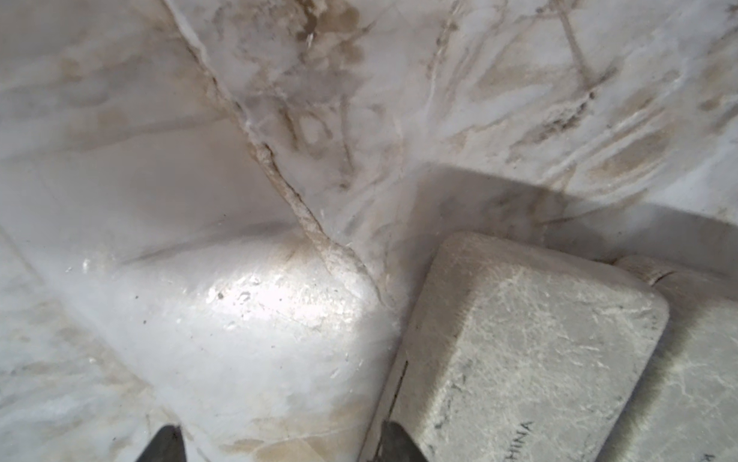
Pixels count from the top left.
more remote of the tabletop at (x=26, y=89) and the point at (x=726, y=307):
The point at (x=726, y=307)
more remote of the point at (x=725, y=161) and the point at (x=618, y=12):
The point at (x=725, y=161)
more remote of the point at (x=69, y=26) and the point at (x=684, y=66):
The point at (x=684, y=66)
